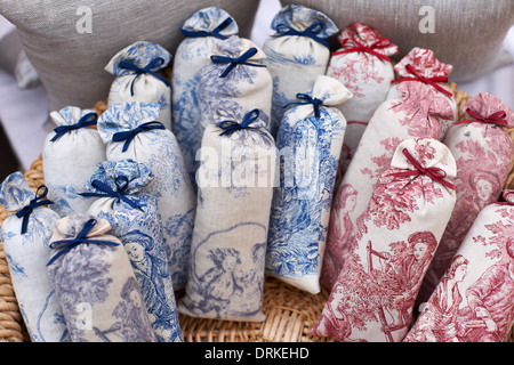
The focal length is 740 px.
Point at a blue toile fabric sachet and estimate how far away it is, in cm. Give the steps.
Pixel: (165, 170)
Opposite edges: (126, 104), (185, 282)
Span in pixels = √((185 - 126)² + (282 - 104)²) = 188 px
Real span ≈ 15.2 cm
Distance from the camera = focal length × real span / span in pixels = 740 × 15.2 / 188 = 59.8 cm
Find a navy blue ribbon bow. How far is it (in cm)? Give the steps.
Pixel: (77, 241)
Opposite edges: (47, 264), (118, 243)
Span in pixels = √((118 - 47)² + (264 - 243)²) = 74 px
Real span ≈ 5.2 cm
Distance from the camera = focal length × real span / span in pixels = 740 × 5.2 / 74 = 52.0 cm
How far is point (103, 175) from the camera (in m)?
0.567
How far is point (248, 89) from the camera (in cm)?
60.9
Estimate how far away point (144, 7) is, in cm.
64.2
